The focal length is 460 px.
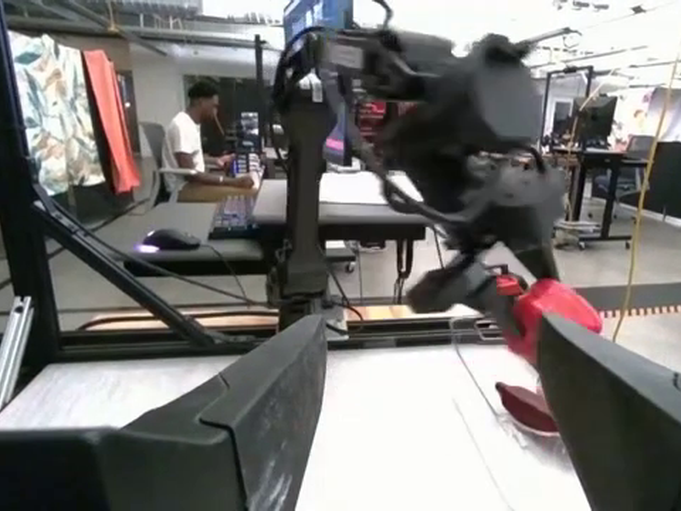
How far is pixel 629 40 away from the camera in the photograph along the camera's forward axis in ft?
15.075

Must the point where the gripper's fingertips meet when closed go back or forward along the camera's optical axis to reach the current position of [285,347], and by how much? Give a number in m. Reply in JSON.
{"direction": "back", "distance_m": 0.020}

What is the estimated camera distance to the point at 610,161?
4.596m

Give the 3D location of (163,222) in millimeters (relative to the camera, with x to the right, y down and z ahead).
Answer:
(-558, -106, 1528)

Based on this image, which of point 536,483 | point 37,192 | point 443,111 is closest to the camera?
point 443,111

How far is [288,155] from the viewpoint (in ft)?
2.096

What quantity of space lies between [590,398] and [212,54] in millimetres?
5457

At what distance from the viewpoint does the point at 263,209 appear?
1.193m

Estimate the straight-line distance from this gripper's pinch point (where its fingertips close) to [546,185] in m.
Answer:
0.271

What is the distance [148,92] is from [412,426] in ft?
17.240

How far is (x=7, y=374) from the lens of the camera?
672 millimetres

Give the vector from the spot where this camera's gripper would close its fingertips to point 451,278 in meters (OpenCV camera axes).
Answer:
(0.063, -0.002, 0.235)

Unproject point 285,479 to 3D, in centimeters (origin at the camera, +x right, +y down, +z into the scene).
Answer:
(-0.9, 4.0, 8.2)

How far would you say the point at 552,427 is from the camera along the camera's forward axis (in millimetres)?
530

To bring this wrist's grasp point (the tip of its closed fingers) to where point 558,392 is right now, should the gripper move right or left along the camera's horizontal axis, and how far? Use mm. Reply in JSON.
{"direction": "right", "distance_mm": 23}

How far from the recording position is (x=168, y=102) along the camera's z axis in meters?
5.052

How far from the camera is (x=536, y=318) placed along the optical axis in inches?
14.66

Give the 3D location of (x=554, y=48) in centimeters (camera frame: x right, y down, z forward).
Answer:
(234.4, -227.0, 481.3)

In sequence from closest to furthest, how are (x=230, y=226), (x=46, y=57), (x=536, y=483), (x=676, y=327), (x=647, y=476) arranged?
(x=647, y=476) → (x=536, y=483) → (x=230, y=226) → (x=676, y=327) → (x=46, y=57)

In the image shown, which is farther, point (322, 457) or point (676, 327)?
point (676, 327)

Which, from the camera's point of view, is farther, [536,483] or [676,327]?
[676,327]

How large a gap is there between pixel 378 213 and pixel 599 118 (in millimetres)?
4471

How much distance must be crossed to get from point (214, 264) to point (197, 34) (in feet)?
14.769

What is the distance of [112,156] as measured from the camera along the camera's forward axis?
4.174 metres

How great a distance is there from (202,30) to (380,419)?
5232 mm

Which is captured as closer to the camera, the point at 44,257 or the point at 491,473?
the point at 491,473

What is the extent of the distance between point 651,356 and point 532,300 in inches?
109.49
